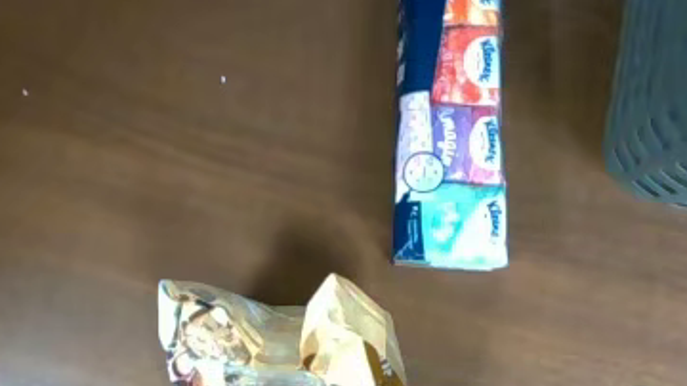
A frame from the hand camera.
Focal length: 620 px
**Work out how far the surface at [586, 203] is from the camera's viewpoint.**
It's roughly 46.6 centimeters from the lens.

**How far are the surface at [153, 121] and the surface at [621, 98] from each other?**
I get 34.4 centimeters.

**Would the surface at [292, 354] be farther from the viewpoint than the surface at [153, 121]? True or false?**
false

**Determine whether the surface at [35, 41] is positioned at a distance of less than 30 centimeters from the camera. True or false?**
false

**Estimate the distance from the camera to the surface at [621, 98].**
Approximately 43.9 centimeters.

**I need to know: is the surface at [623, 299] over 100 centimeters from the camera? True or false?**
false

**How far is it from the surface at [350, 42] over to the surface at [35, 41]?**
The distance is about 26.2 centimeters.

